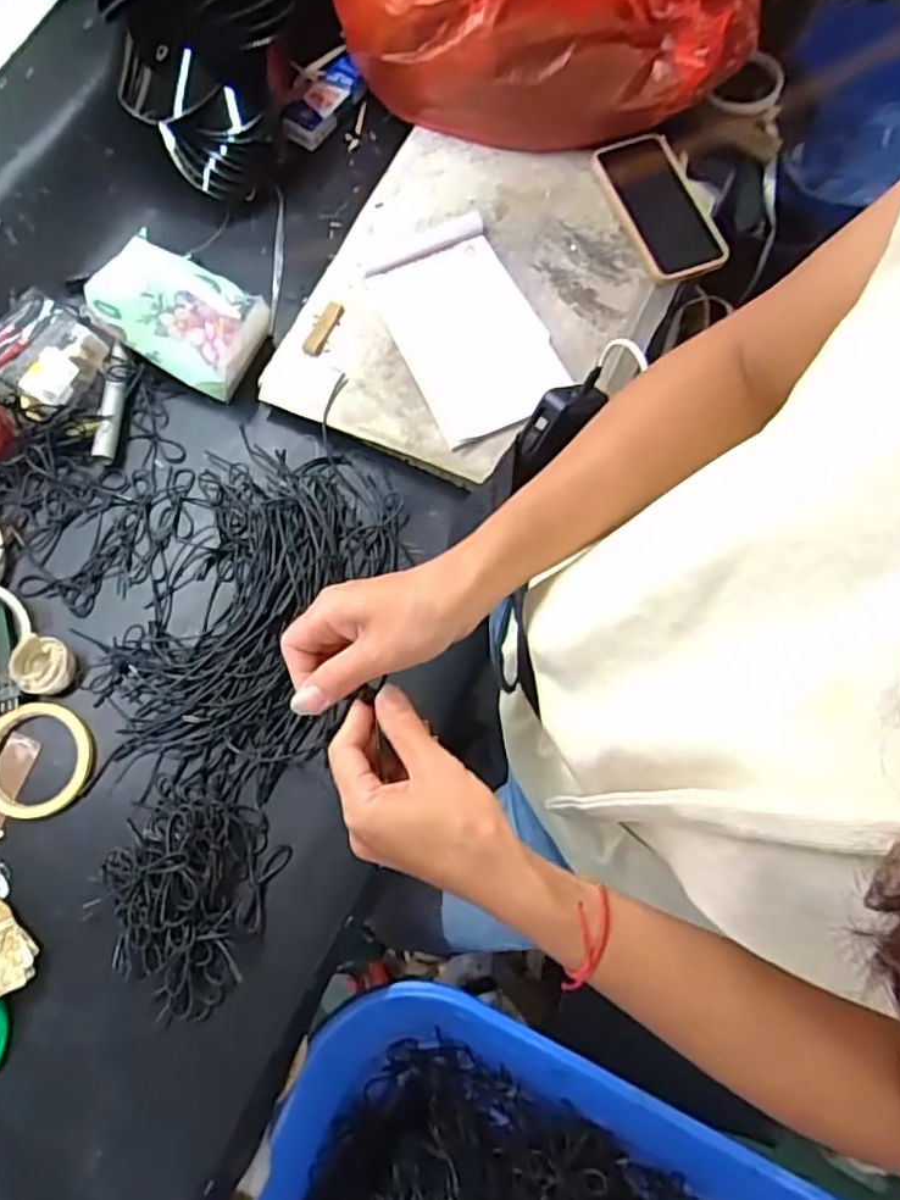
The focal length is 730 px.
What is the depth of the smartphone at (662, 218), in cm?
72.0
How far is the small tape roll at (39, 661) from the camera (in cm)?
63.1
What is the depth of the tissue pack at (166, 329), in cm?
68.7
